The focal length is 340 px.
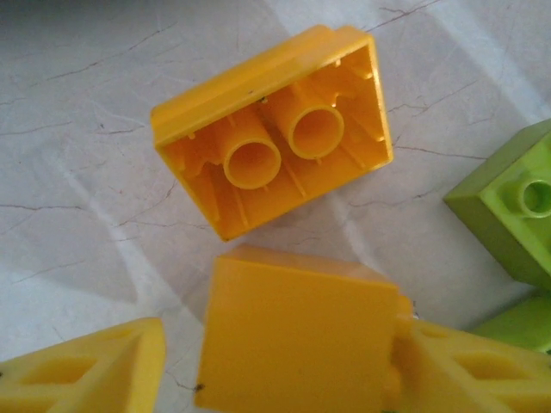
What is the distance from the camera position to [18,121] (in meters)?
0.105

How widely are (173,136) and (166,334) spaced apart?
0.064 meters

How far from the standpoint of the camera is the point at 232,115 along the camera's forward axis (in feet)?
0.253

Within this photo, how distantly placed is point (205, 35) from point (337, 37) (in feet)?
0.168

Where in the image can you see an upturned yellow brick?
(271,141)

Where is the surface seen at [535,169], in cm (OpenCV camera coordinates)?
(6.1, -0.9, 7.7)

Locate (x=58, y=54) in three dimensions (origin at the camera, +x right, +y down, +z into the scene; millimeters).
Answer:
(-67, -48, 105)

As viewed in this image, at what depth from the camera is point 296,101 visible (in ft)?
0.238

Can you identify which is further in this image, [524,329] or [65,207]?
[65,207]

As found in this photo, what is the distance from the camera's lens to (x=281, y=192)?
8.3cm

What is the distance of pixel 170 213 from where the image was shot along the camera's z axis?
0.334 ft

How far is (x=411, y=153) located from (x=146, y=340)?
0.287 feet

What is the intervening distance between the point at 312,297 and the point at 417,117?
6.5cm

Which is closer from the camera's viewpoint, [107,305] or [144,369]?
[144,369]

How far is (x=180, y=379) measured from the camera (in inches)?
3.95

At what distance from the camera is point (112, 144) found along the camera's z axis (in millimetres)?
103

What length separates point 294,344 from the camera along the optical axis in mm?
67
